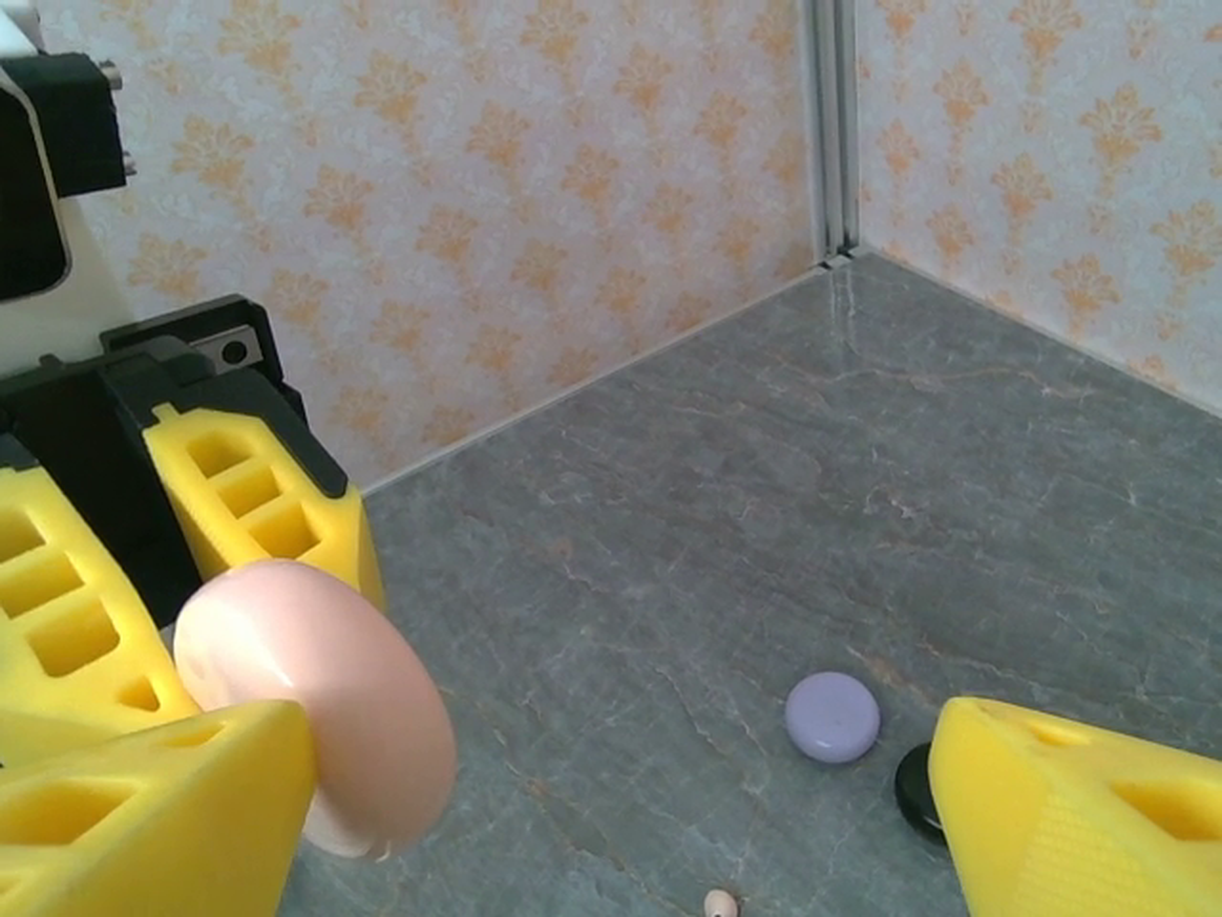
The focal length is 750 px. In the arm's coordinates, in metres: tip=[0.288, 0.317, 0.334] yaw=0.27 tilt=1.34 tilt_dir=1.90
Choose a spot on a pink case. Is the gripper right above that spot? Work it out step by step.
Pink case: pixel (323, 696)
Spot straight below the gripper: below the picture
Error right in the picture ≈ -0.038 m
Error up in the picture ≈ 0.004 m
Picture right, in the arm's axes = (cos(yaw), sin(yaw)) = (cos(0.27), sin(0.27)) = (0.964, 0.267)
Picture up, in the arm's axes = (-sin(yaw), cos(yaw)) = (-0.267, 0.964)
Move = error right × picture right + error up × picture up = -0.038 × (0.964, 0.267) + 0.004 × (-0.267, 0.964) = (-0.038, -0.006) m
Target = tip + move = (0.288, 0.317) + (-0.038, -0.006) = (0.250, 0.311) m
Distance to move = √((-0.038)² + (-0.006)²) = 0.038 m
Lined up (within 0.02 m)? 0.038 ≥ 0.02, so no
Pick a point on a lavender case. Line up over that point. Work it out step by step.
Lavender case: pixel (833, 717)
Spot straight below the gripper: below the picture
Error right in the picture ≈ 0.050 m
Error up in the picture ≈ 0.165 m
Picture right, in the arm's axes = (cos(yaw), sin(yaw)) = (cos(0.27), sin(0.27)) = (0.964, 0.267)
Picture up, in the arm's axes = (-sin(yaw), cos(yaw)) = (-0.267, 0.964)
Move = error right × picture right + error up × picture up = 0.050 × (0.964, 0.267) + 0.165 × (-0.267, 0.964) = (0.004, 0.172) m
Target = tip + move = (0.288, 0.317) + (0.004, 0.172) = (0.292, 0.489) m
Distance to move = √(0.004² + 0.172²) = 0.172 m
Lined up before the move (within 0.02 m)? 0.172 ≥ 0.02, so no
